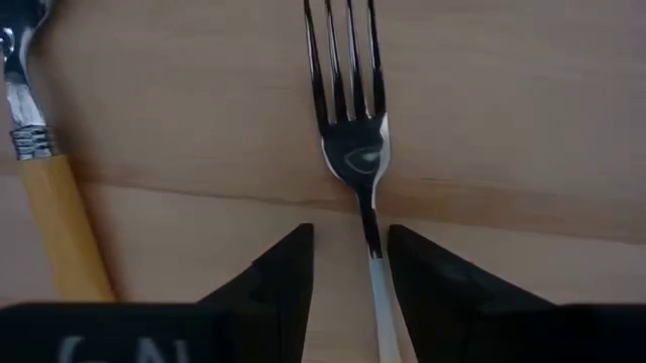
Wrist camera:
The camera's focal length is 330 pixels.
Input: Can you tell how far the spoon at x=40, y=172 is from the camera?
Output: 94 mm
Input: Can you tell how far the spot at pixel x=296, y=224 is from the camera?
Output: 108 mm
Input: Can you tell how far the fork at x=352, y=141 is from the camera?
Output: 99 mm
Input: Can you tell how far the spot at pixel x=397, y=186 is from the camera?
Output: 105 mm
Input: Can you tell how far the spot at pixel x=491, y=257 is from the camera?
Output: 112 mm
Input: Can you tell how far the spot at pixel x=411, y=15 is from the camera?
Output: 94 mm
